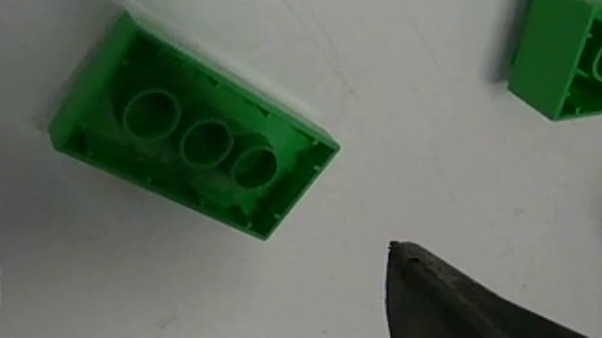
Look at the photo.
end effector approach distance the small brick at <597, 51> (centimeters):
5.9
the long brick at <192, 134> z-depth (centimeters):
17.0
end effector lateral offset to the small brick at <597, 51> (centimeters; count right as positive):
10.1
